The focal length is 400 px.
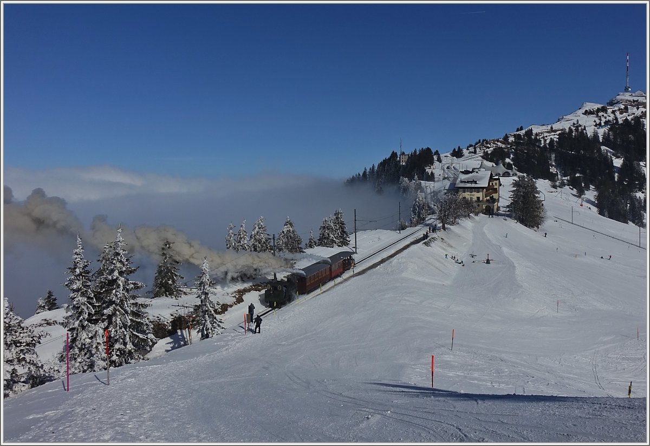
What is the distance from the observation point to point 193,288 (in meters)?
43.8

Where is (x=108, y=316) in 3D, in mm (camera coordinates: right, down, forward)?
(-13599, 5906, 25031)

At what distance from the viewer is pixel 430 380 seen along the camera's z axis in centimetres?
1688

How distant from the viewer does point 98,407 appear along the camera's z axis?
13016mm

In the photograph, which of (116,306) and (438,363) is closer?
(438,363)

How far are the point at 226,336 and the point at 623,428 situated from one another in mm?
22312

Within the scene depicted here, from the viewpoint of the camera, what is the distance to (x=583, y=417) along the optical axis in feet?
30.6

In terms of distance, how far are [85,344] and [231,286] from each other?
19171 millimetres

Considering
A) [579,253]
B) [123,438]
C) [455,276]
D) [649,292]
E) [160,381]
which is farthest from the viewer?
[579,253]

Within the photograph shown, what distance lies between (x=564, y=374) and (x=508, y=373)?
14.0 ft

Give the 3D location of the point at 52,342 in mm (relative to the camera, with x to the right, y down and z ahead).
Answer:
(-22082, 9714, 32250)

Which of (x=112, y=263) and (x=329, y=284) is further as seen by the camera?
(x=329, y=284)

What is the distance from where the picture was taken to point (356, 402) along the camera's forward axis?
12625mm

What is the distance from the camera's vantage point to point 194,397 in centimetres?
1413

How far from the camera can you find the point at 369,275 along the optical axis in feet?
152

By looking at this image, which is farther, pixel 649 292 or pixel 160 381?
pixel 160 381

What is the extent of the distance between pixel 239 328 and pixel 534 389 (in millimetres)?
19813

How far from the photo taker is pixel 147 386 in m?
15.5

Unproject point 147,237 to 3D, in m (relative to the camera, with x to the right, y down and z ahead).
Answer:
(-17.06, 1.43, 38.31)

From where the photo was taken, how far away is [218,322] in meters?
29.7

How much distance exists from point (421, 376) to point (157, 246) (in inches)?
1183

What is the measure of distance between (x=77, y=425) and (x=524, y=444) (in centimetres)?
1182

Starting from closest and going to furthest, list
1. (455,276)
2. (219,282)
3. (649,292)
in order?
(649,292) < (219,282) < (455,276)
